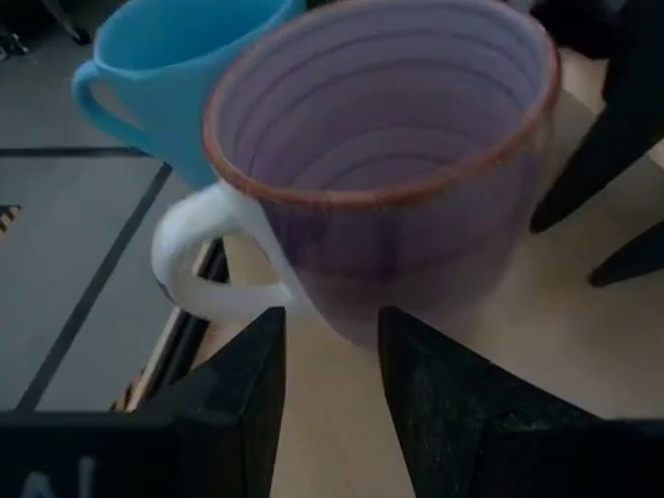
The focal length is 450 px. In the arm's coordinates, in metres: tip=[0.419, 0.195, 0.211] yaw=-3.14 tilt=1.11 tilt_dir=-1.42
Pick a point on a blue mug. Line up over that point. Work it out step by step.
Blue mug: pixel (168, 46)
Where the gripper would land: (375, 417)
Offset right in the image ≈ -0.070 m
Offset up in the image ≈ 0.159 m
Image right, in the arm's axes = (cos(yaw), sin(yaw)) = (cos(-3.14), sin(-3.14)) = (-1.000, -0.002)
Image up, in the arm's axes = (-sin(yaw), cos(yaw)) = (0.002, -1.000)
Move = offset right · image right + offset up · image up = -0.070 · (-1.000, -0.002) + 0.159 · (0.002, -1.000) = (0.070, -0.159) m
Target = tip + move = (0.419, 0.195) + (0.070, -0.159) = (0.489, 0.036) m
Length of the move = √(0.070² + (-0.159)²) = 0.174 m
Lined up before the move (within 0.02 m)? 0.174 ≥ 0.02, so no
